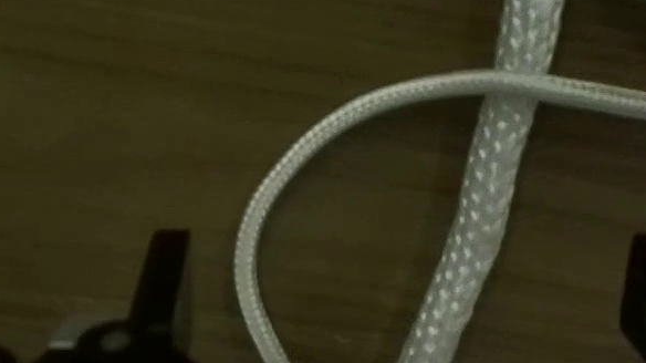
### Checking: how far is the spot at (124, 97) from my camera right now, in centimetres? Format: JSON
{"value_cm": 20.9}

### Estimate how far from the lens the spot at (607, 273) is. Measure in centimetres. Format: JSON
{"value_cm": 23.6}

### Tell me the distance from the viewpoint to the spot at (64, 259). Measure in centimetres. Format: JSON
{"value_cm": 22.2}

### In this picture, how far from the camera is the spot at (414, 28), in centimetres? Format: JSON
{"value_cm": 20.9}

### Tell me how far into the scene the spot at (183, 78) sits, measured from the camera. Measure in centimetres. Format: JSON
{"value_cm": 20.9}

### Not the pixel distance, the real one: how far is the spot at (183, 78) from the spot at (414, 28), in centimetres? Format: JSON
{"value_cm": 6.1}

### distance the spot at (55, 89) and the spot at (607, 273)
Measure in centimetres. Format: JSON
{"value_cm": 16.0}

